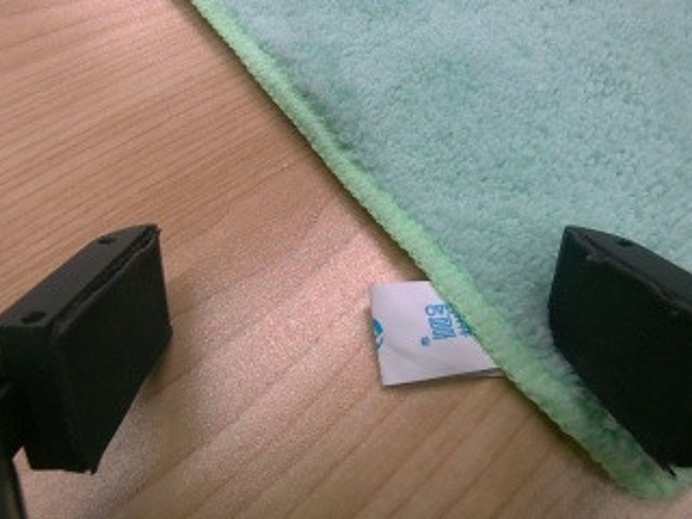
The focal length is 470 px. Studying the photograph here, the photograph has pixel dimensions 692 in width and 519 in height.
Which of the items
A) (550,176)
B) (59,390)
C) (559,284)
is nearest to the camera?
(59,390)

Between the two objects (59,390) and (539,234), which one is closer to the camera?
(59,390)

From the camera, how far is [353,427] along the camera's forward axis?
3.66 inches

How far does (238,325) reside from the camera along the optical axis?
0.329 feet

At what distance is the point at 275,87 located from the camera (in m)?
0.127

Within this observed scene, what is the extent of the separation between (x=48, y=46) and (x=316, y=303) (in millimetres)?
110

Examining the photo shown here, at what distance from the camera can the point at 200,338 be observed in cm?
9.9

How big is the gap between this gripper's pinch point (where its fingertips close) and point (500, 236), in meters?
0.034

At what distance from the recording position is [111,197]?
111 mm

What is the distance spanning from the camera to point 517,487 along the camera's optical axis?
90 mm

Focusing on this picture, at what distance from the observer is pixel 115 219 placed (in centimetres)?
10.9

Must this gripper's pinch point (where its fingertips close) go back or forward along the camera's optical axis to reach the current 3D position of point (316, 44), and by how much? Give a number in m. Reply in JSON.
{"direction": "forward", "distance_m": 0.028}

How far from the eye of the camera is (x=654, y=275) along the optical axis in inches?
2.91

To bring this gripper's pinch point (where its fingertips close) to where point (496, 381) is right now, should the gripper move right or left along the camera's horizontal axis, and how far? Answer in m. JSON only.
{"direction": "right", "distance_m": 0.030}

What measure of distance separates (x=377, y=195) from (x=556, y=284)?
0.045m

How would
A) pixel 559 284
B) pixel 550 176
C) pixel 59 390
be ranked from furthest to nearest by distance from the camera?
1. pixel 550 176
2. pixel 559 284
3. pixel 59 390

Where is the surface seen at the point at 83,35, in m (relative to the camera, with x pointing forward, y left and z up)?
(0.133, 0.077, 0.065)

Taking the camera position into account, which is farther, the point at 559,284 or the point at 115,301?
the point at 559,284

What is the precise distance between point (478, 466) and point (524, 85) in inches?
3.96

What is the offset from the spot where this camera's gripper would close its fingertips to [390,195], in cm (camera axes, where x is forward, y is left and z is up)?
(0.7, -1.0, 1.1)

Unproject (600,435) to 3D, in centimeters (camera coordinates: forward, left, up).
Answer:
(9.3, -5.0, -3.5)

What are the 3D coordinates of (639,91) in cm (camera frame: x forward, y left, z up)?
(13.1, -8.0, 4.6)

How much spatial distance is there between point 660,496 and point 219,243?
0.102m

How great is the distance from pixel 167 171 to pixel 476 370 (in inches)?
3.40

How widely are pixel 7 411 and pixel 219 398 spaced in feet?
0.132

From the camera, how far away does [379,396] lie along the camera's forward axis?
0.314 ft
